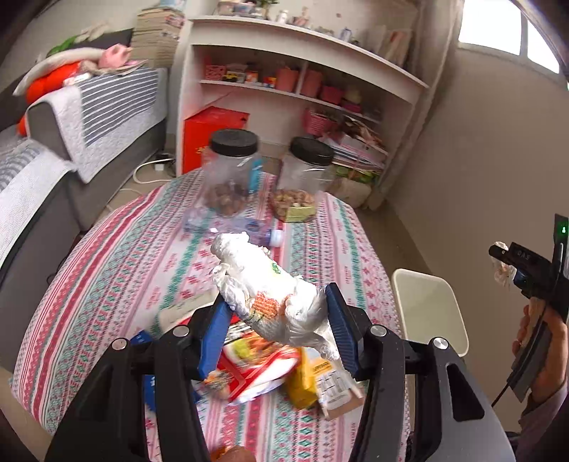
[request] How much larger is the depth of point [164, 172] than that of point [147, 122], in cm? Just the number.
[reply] 18.5
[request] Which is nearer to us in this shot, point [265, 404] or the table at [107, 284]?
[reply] point [265, 404]
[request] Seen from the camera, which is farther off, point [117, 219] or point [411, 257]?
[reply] point [411, 257]
